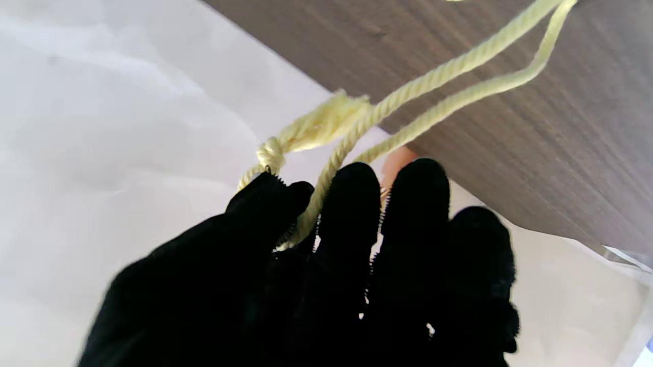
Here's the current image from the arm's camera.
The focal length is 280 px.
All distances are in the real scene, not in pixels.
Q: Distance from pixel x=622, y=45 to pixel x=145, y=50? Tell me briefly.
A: The distance from pixel x=145, y=50 to pixel x=622, y=45 is 0.377 m.
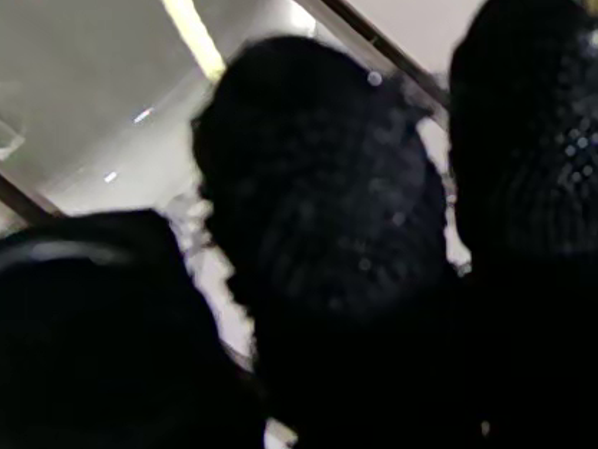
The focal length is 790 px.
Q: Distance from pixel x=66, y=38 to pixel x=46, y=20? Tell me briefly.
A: The distance from pixel x=46, y=20 to pixel x=66, y=38 is 0.007 m.
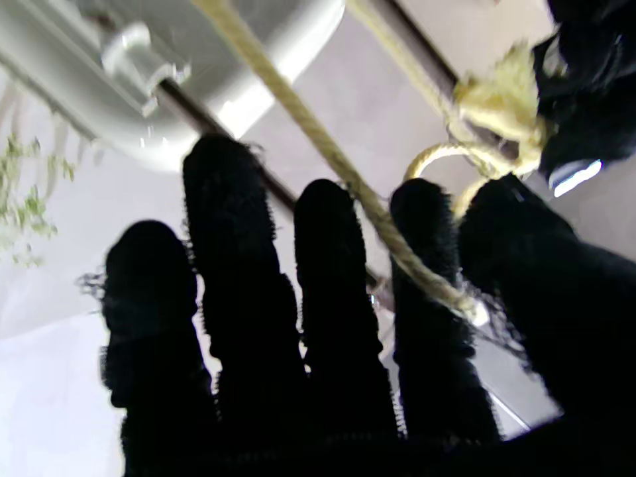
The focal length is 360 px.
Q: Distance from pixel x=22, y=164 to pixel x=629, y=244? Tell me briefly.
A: The distance from pixel x=629, y=244 to pixel x=22, y=164 is 0.750 m.
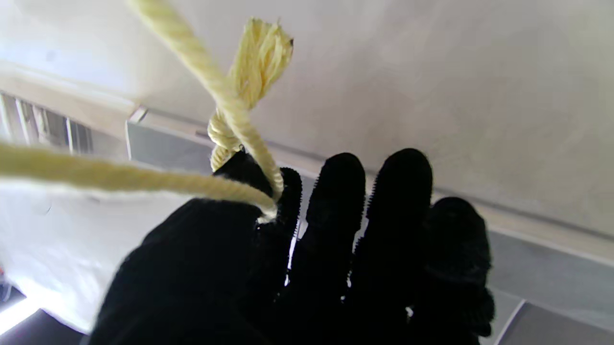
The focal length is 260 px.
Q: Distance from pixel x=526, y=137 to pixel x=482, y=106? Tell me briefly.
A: The distance from pixel x=482, y=106 to pixel x=526, y=137 is 0.028 m.
